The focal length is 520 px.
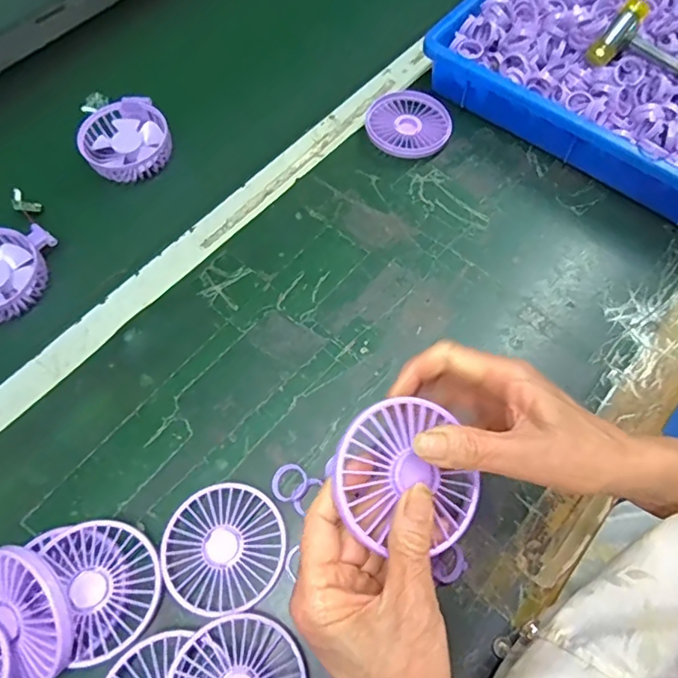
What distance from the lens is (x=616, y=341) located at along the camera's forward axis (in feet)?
1.450

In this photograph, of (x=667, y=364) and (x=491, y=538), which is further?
(x=667, y=364)

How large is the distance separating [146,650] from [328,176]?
42.4cm

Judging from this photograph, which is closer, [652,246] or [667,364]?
[667,364]

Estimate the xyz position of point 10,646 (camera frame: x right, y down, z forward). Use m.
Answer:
(-0.202, 0.189, 0.332)

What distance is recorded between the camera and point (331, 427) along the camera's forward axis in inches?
16.57

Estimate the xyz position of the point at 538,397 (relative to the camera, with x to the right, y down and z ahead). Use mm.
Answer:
(112, 33, 285)

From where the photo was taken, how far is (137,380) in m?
0.439

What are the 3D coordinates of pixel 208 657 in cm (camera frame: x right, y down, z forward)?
(-8.3, 20.4, 33.9)

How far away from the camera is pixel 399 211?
503 millimetres

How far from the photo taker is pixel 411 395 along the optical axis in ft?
1.021

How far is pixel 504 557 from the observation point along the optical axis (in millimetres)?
378

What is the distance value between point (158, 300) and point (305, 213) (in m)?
0.159

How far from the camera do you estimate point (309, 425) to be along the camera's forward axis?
16.62 inches

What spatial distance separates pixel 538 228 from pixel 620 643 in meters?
0.362

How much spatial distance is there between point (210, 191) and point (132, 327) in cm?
51.7

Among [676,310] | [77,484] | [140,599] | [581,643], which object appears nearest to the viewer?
[581,643]

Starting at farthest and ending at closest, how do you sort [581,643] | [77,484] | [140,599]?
1. [77,484]
2. [140,599]
3. [581,643]

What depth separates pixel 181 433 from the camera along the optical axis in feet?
1.383

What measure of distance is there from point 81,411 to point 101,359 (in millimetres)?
45

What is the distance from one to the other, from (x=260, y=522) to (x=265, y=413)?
0.085 m

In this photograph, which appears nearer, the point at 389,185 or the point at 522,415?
the point at 522,415

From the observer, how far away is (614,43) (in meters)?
0.469
